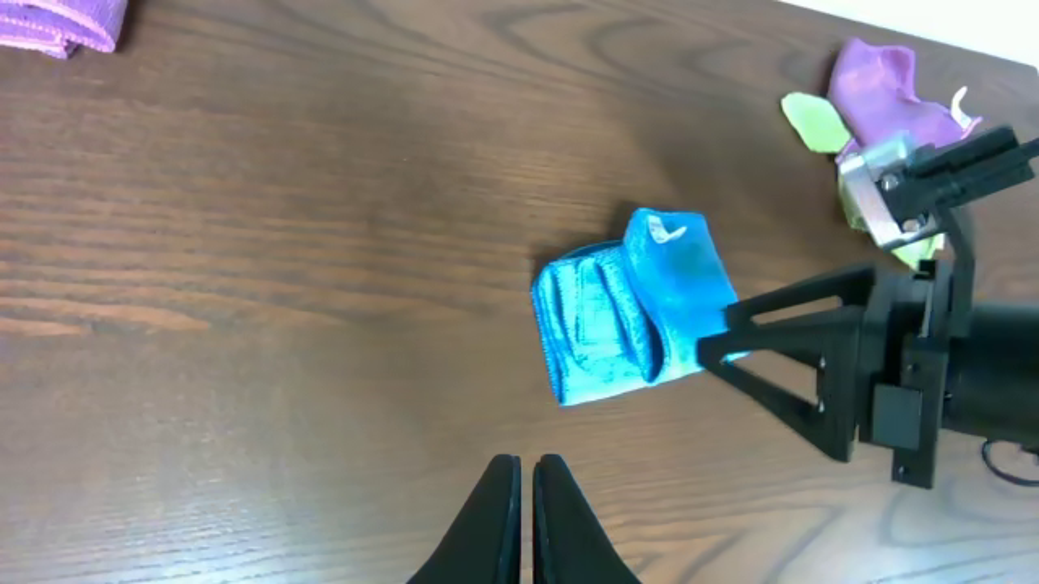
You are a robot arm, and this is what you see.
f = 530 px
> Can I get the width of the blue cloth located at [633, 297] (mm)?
108
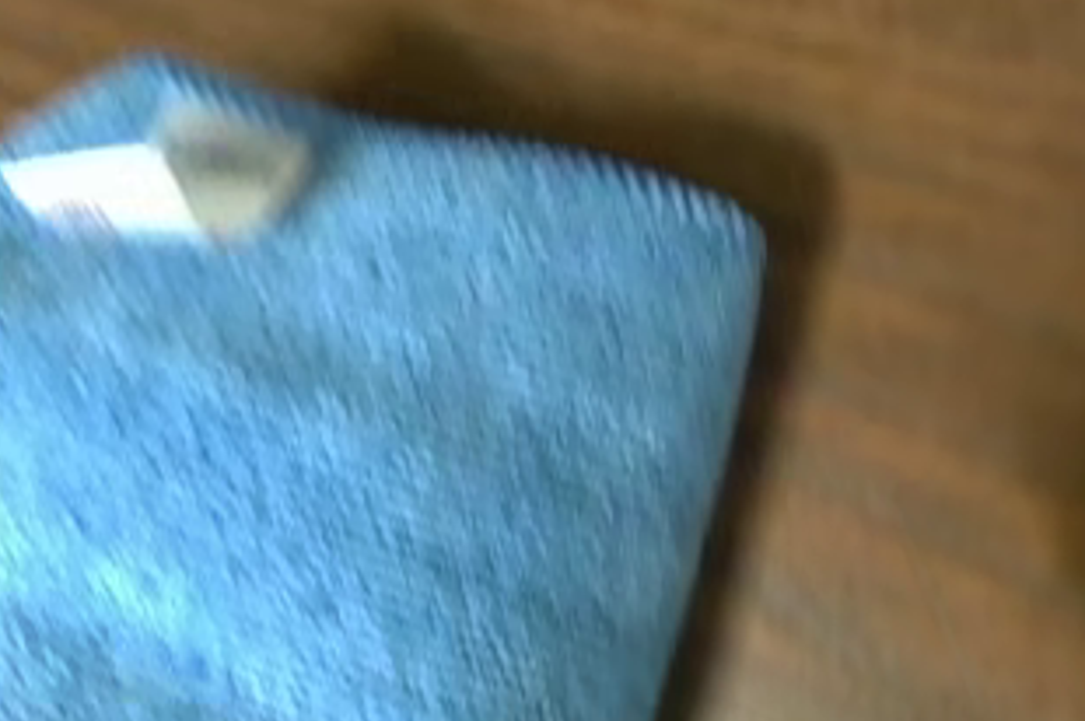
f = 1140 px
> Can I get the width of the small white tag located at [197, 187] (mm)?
15
